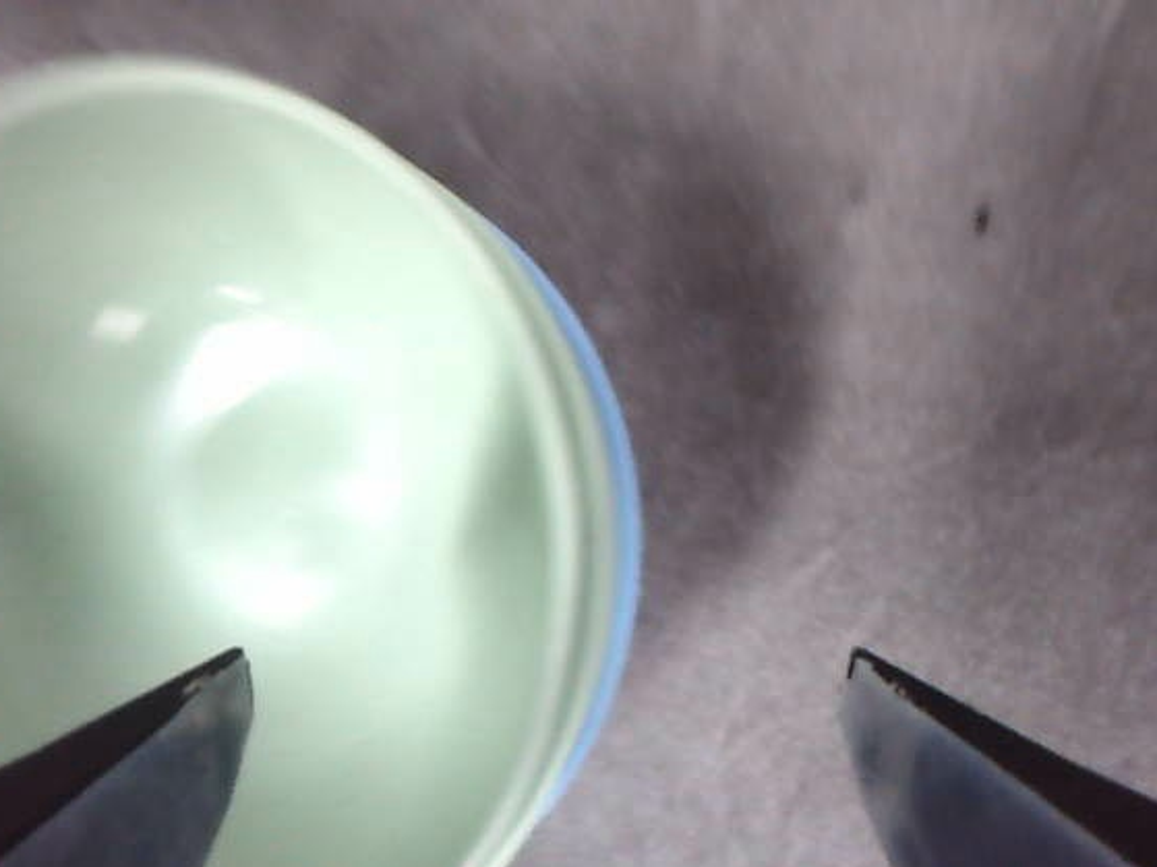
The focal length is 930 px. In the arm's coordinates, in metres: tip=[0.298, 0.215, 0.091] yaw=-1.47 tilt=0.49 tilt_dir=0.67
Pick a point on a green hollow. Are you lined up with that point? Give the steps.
Green hollow: pixel (224, 476)
Going straight down, the gripper lands at: (603, 683)
Gap right in the image ≈ -0.091 m
Gap up in the image ≈ 0.035 m
Image right, in the arm's axes = (cos(yaw), sin(yaw)) = (cos(-1.47), sin(-1.47)) = (0.101, -0.995)
Image up, in the arm's axes = (-sin(yaw), cos(yaw)) = (0.995, 0.101)
Move = gap right * image right + gap up * image up = -0.091 * (0.101, -0.995) + 0.035 * (0.995, 0.101) = (0.026, 0.094) m
Target = tip + move = (0.298, 0.215) + (0.026, 0.094) = (0.324, 0.309) m
Distance to move = sqrt(0.026^2 + 0.094^2) = 0.098 m
Lined up (within 0.02 m)? 0.098 >= 0.02, so no
